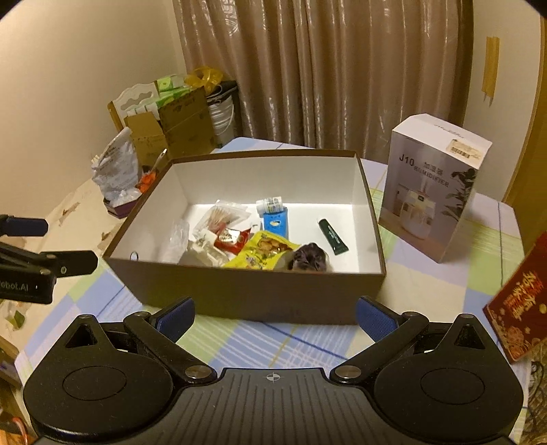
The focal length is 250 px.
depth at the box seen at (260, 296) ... 27.8cm
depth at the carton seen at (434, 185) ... 29.3cm
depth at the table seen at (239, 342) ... 31.3cm
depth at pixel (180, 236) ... 36.9cm
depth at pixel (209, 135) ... 138.7cm
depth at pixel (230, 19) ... 114.2cm
